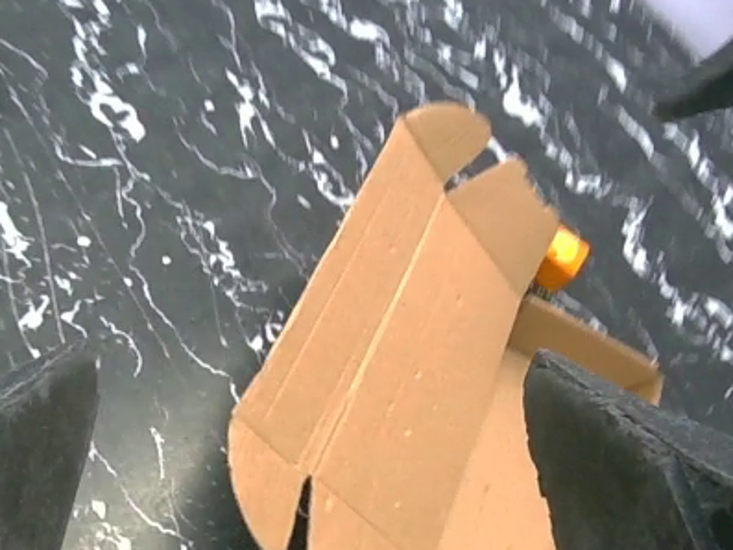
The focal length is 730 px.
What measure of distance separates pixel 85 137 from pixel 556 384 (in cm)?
39.4

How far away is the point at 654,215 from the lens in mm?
588

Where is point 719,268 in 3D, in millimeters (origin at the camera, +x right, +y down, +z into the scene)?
(275, -5, 583)

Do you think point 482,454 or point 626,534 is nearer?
point 626,534

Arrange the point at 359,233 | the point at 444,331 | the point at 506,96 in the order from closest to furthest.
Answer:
the point at 359,233 → the point at 444,331 → the point at 506,96

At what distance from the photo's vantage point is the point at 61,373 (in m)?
0.126

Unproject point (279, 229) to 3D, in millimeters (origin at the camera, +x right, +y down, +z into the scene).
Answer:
(-56, -29, 463)

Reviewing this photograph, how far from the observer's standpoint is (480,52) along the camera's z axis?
61.2 cm

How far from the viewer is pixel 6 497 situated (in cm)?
10.3

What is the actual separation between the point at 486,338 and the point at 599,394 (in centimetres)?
28.7

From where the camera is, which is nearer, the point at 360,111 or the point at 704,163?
the point at 360,111

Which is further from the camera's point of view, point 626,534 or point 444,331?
point 444,331

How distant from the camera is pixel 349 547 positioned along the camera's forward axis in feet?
0.989

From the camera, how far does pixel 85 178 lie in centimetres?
43.3

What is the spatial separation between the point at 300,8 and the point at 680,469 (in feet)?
1.766

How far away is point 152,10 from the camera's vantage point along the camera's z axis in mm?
516

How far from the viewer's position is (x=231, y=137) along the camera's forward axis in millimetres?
485

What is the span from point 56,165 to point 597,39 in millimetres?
492

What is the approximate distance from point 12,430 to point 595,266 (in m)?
0.488

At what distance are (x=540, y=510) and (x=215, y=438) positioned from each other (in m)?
0.195

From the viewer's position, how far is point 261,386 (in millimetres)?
280

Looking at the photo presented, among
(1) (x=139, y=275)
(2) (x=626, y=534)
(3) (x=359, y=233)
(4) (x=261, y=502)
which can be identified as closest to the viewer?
(2) (x=626, y=534)

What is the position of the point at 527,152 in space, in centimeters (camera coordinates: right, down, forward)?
(12.4, -9.6, 57.3)
